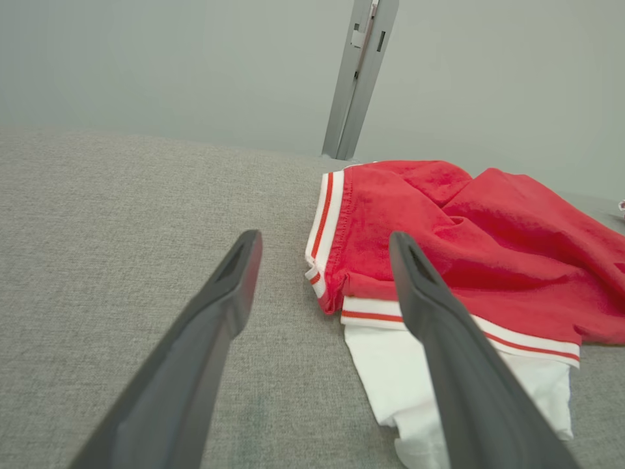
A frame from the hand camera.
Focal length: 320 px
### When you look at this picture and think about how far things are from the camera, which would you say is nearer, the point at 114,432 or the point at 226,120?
The point at 114,432.

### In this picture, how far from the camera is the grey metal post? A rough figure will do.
61 cm.

